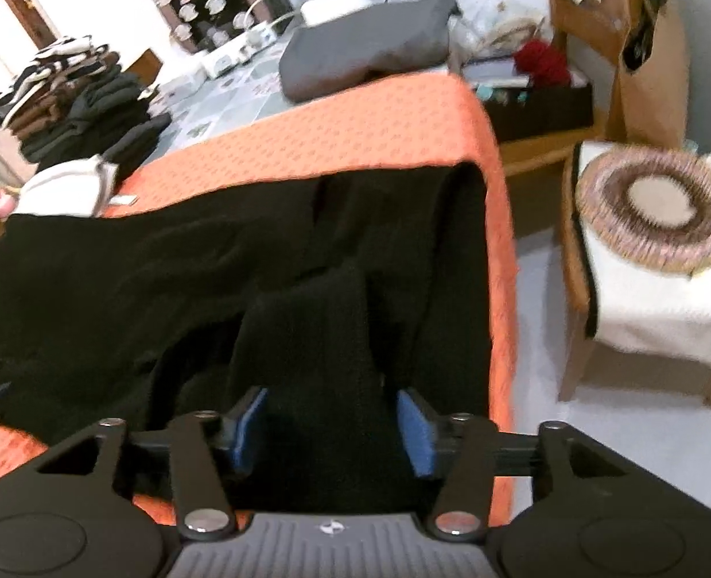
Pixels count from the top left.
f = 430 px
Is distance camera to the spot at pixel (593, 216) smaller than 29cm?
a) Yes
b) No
b)

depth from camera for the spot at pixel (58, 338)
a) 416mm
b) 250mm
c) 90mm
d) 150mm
a)

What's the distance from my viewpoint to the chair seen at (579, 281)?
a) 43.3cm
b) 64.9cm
b)

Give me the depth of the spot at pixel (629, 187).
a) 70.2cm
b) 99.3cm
a)

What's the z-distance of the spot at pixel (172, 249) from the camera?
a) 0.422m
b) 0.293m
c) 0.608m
a)

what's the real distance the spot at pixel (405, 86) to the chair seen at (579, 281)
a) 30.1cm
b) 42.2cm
b)

